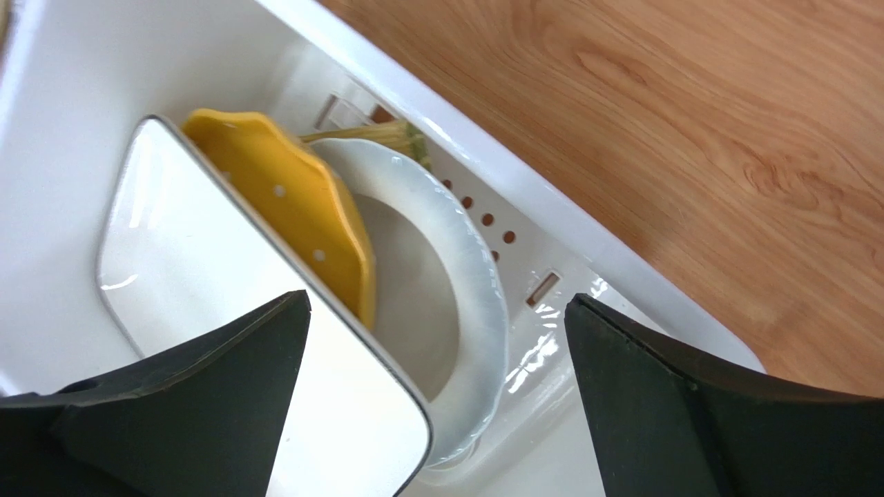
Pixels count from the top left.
### Taking x to grow rightward, would the offset dx = x_centre - x_object for the yellow scalloped plate at (301,206) be positive or negative?
positive

### Starting from the middle of the photo, should the arm slide right or left to touch the yellow scalloped plate at (301,206)?
left

